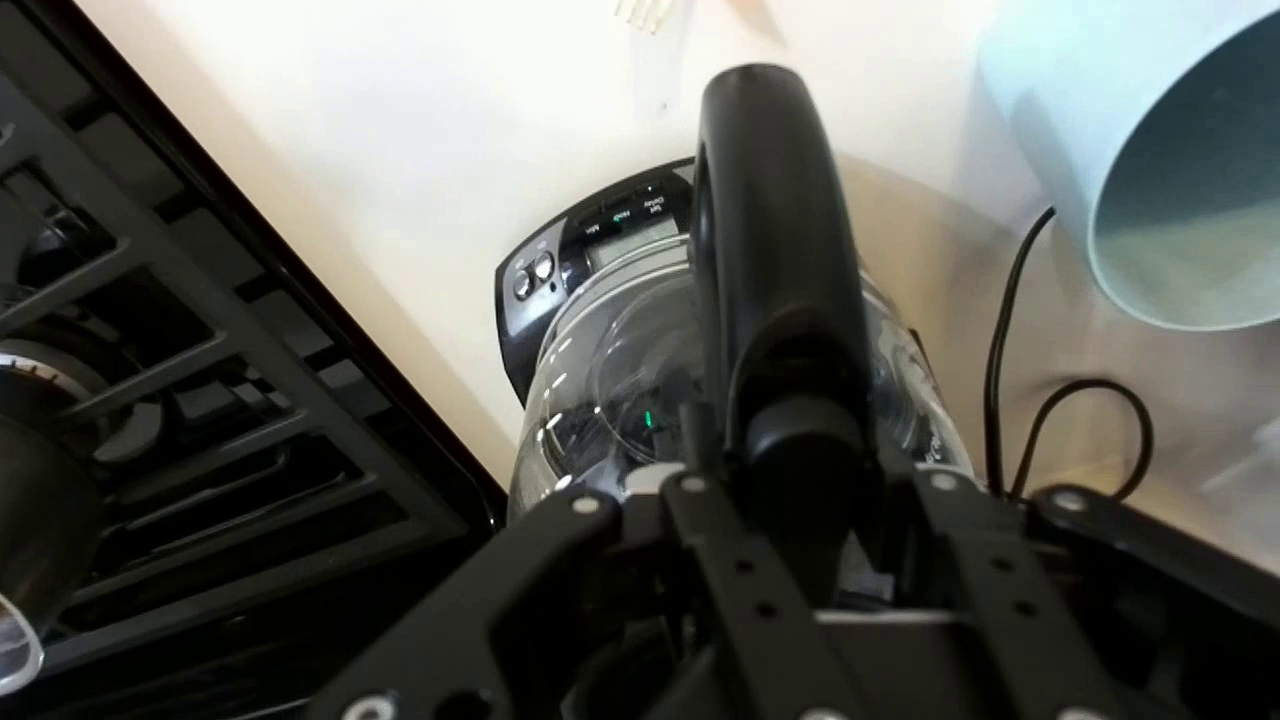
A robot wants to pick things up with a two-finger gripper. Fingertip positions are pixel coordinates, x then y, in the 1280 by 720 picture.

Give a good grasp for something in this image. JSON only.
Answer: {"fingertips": [[953, 357], [1010, 355]]}

